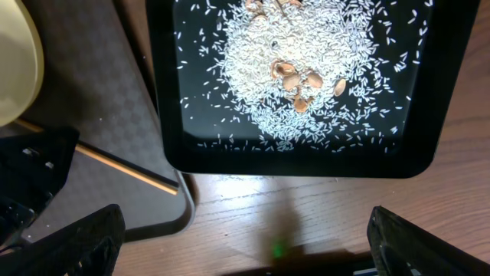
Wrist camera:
> Up or down, and how much, to bring the fingers in line with the pale yellow plate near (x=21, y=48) in the wrist camera picture, in mm?
Up by 47 mm.
> Does the end effector need a leftward or rightward shift to align with the pale yellow plate?
Left.
> After a 400 mm push forward along its pointing axis, is the end effector still shy of the pale yellow plate? True or false?
False.
